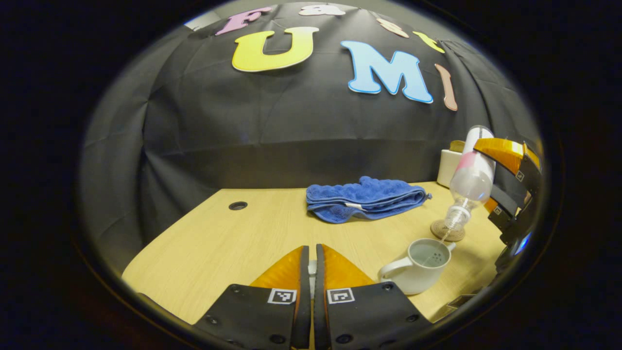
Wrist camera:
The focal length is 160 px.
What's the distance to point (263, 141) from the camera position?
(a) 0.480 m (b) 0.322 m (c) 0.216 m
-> (a)
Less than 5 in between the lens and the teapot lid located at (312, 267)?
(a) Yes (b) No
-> (a)
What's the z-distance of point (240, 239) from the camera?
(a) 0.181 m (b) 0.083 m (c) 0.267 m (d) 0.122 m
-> (c)
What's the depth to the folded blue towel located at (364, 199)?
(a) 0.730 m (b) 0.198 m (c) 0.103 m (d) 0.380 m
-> (d)
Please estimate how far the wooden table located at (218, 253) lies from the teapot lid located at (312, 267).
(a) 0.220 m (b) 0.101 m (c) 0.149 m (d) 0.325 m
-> (a)
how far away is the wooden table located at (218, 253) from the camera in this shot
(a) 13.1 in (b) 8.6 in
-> (b)
